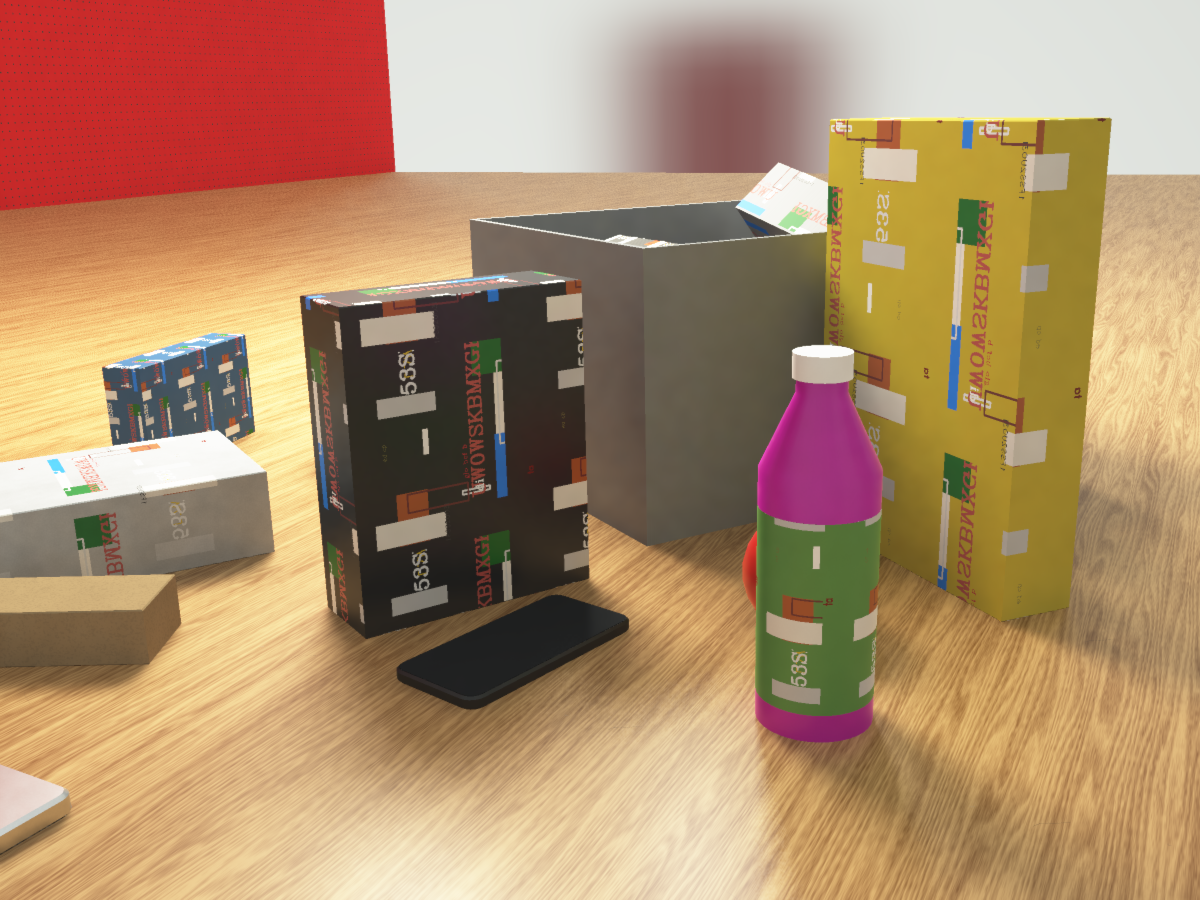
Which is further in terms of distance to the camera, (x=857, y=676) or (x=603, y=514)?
(x=603, y=514)

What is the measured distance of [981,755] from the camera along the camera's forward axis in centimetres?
60.9

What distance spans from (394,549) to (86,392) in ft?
2.832

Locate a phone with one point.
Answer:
(511, 651)

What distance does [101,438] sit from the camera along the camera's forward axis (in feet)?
4.095

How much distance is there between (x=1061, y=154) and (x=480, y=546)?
42.1 cm

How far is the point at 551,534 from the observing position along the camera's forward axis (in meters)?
0.821

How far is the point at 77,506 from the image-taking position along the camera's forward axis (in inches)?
32.82

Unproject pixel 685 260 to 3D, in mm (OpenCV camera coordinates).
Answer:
(61, -135, 867)

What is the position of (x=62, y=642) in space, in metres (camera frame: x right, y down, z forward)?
(-0.320, 0.115, 0.728)

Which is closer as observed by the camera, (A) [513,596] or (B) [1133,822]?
(B) [1133,822]

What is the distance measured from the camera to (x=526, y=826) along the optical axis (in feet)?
1.832

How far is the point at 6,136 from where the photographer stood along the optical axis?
436.0cm

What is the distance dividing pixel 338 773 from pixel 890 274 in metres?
0.482

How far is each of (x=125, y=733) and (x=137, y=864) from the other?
0.421ft

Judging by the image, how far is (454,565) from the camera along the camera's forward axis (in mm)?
783

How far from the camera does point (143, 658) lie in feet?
2.397

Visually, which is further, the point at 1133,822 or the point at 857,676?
the point at 857,676
